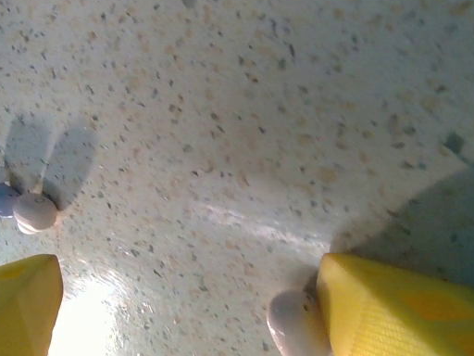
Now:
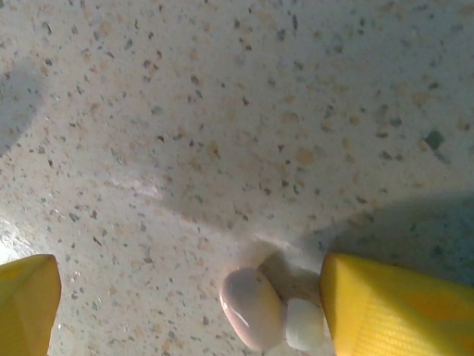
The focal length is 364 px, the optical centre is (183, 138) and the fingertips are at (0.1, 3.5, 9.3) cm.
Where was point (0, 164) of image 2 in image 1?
[71, 210]
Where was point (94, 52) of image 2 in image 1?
[129, 104]
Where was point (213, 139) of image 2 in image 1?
[240, 168]
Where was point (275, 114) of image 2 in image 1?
[291, 138]
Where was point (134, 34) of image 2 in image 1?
[158, 84]
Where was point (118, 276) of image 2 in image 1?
[180, 305]
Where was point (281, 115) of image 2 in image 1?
[297, 138]
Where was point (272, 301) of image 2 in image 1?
[319, 324]
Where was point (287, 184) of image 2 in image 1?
[315, 203]
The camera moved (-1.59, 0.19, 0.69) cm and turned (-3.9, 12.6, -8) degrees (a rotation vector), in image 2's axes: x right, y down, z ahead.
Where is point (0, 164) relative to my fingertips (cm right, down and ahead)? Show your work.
Match in image 1: (71, 210)
Lens distortion: small
Without the rotation = (71, 210) rotated by (3.9, -12.6, 8) degrees = (-31, 167)
Parallax in x = -31 - 0 = -31 px
Pixels from centre = -31 - 183 = -214 px
Depth = (focal length * move right - pixels from centre * move ahead) / parallax = (364 * (-1.59) - (-214) * 0.69) / (-31) = (-578.76 - (-147.66)) / (-31) = -431.1 / (-31) = 13.9 cm
Right of the camera = (x - centre x) * depth / focal length = (0 - 183) * 13.9 / 364 = -7.0 cm
Down from the camera = (y - centre y) * depth / focal length = (164 - 138) * 13.9 / 364 = 1.0 cm
Offset = (right, down, depth) - fingertips = (-7.0, 1.0, 13.9) - (0.1, 3.5, 9.3) = (-7.1, -2.5, 4.6) cm
Would closing now pinch that exact spot? no
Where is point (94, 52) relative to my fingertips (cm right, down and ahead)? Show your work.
Match in image 1: (129, 104)
Lens distortion: small
Without the rotation = (129, 104) rotated by (3.9, -12.6, 8) degrees = (50, 62)
Parallax in x = 50 - 94 = -44 px
Pixels from centre = 50 - 183 = -133 px
Depth = (focal length * move right - pixels from centre * move ahead) / parallax = (364 * (-1.59) - (-133) * 0.69) / (-44) = (-578.76 - (-91.77)) / (-44) = -486.99 / (-44) = 11.1 cm
Right of the camera = (x - centre x) * depth / focal length = (94 - 183) * 11.1 / 364 = -2.7 cm
Down from the camera = (y - centre y) * depth / focal length = (52 - 138) * 11.1 / 364 = -2.6 cm
Offset = (right, down, depth) - fingertips = (-2.7, -2.6, 11.1) - (0.1, 3.5, 9.3) = (-2.8, -6.1, 1.8) cm
Would closing now pinch that exact spot? no
